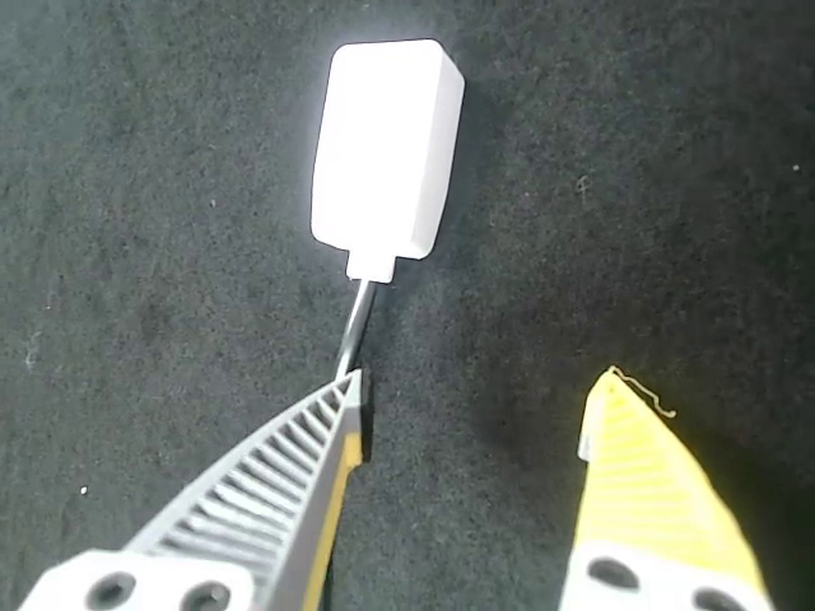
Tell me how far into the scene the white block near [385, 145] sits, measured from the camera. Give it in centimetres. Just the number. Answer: 13.7
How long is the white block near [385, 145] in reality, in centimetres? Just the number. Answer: 5.8
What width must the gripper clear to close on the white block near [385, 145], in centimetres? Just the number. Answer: 3.4
